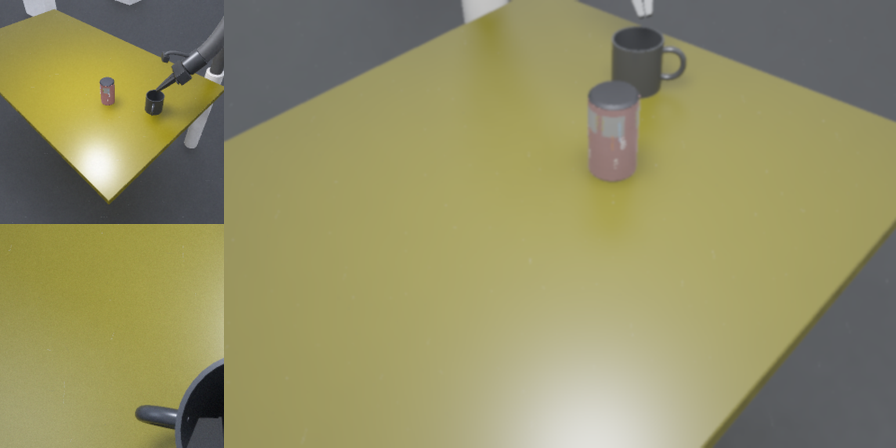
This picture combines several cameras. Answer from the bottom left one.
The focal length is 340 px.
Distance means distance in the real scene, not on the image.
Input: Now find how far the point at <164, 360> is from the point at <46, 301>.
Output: 13.2 centimeters
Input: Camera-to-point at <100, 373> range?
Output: 29.5 centimeters
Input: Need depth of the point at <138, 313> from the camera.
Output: 29.9 centimeters
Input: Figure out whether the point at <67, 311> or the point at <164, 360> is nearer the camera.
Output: the point at <164, 360>
